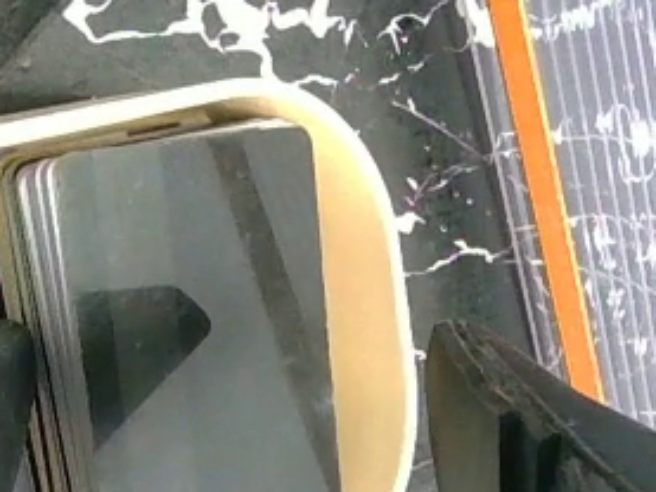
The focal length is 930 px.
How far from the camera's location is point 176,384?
15.2 centimetres

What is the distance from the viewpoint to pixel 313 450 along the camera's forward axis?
0.575 feet

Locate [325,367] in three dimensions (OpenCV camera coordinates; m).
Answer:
(-0.001, 0.023, 0.177)

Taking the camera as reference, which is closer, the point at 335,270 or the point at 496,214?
the point at 335,270

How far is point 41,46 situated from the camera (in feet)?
0.568

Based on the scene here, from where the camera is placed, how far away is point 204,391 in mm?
157

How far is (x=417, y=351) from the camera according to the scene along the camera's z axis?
26.2 cm

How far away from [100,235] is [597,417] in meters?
0.078

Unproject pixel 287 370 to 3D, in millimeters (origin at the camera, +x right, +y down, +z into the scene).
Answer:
(-7, 23, 170)

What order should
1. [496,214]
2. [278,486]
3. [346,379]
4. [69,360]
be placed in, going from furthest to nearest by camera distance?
1. [496,214]
2. [346,379]
3. [278,486]
4. [69,360]

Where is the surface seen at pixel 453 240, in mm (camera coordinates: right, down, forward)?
(36, -2, 272)

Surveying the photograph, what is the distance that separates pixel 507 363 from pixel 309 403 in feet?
0.206

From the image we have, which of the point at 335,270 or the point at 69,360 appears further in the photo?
the point at 335,270

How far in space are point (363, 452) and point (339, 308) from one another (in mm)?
30

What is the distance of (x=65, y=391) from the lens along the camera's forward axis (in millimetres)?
141

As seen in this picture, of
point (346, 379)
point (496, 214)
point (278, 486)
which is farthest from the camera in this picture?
point (496, 214)

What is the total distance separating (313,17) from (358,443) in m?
0.102

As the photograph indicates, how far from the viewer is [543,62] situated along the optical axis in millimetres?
302

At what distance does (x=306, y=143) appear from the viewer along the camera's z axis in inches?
6.68

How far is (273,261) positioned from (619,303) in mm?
218

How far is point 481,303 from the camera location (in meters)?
0.286

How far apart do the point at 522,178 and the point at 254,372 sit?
0.424ft

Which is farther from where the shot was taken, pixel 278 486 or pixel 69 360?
pixel 278 486
